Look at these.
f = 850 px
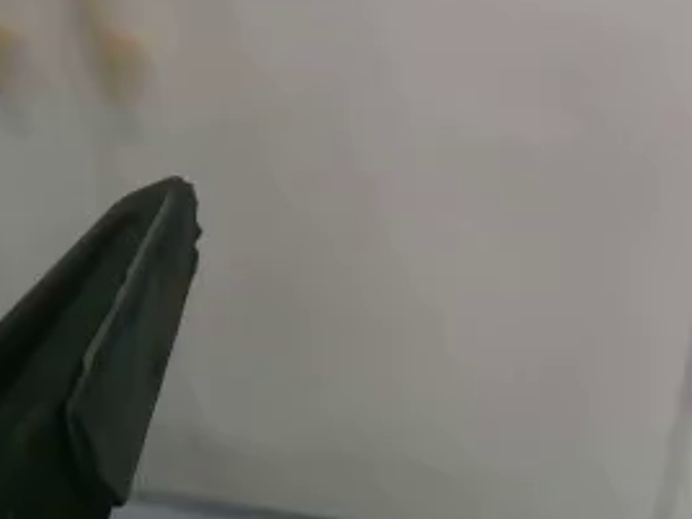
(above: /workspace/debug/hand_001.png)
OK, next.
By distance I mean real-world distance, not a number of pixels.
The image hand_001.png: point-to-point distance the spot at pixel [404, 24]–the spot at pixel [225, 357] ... 391 mm
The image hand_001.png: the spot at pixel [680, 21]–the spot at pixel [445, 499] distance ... 546 mm
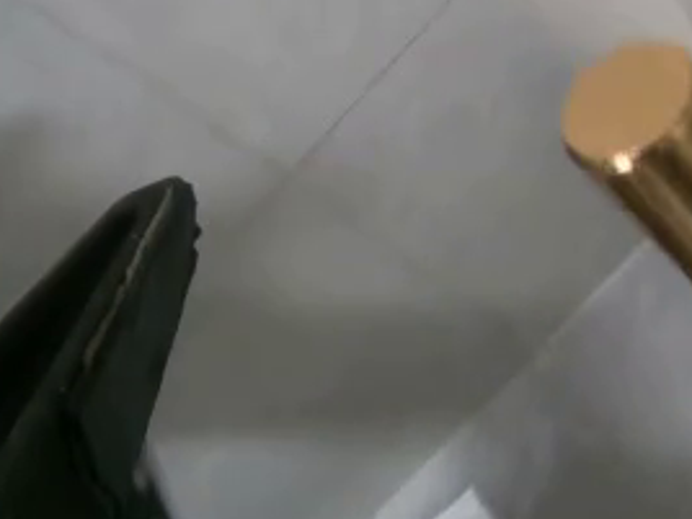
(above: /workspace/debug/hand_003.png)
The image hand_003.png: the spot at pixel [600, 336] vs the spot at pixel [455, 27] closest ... The spot at pixel [455, 27]
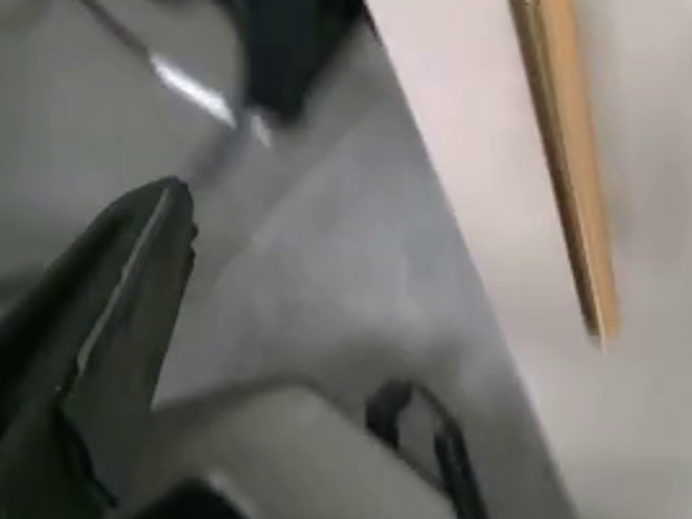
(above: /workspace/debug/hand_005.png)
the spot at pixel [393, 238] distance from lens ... 963 mm
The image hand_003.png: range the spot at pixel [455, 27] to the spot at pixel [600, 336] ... 407 mm
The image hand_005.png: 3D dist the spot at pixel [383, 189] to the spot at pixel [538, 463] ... 373 mm
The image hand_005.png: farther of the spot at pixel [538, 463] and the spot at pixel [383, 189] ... The spot at pixel [383, 189]
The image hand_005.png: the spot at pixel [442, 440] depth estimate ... 798 mm
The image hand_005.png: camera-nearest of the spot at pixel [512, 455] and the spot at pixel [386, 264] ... The spot at pixel [512, 455]
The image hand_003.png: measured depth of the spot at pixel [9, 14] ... 562 mm
